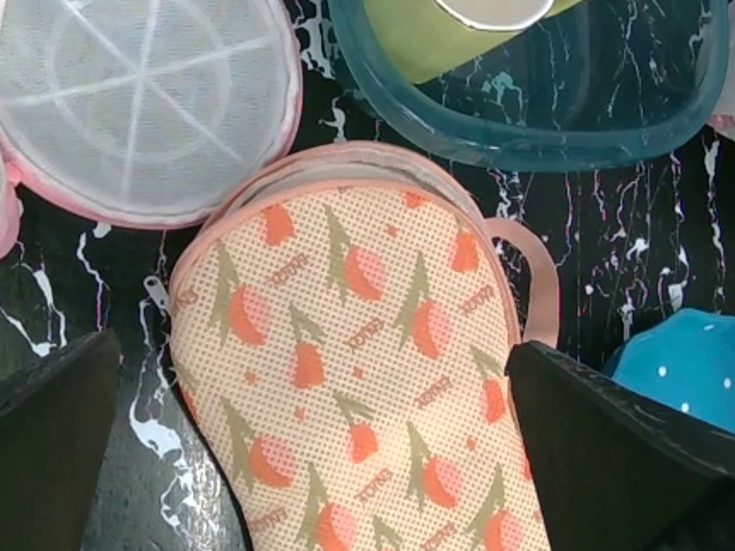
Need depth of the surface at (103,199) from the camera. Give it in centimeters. 30.7 centimeters
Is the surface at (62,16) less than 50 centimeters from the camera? yes
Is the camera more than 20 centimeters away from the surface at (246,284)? yes
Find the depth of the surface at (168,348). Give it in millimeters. 335 millimeters
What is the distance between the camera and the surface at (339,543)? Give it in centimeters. 34.1 centimeters
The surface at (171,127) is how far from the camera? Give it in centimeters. 32.9 centimeters
